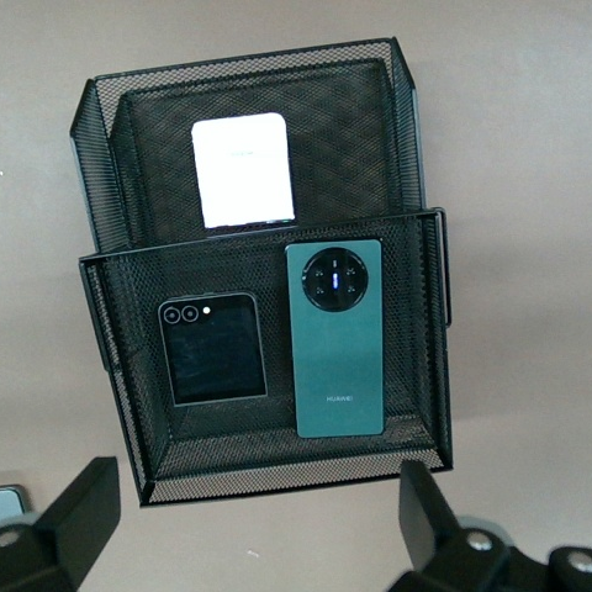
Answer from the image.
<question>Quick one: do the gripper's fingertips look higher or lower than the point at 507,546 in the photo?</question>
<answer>higher</answer>
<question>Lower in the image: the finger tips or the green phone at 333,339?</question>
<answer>the finger tips</answer>
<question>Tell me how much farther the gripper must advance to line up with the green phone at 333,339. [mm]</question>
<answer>194</answer>
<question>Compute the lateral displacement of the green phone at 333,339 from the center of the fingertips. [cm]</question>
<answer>4.1 to the right</answer>
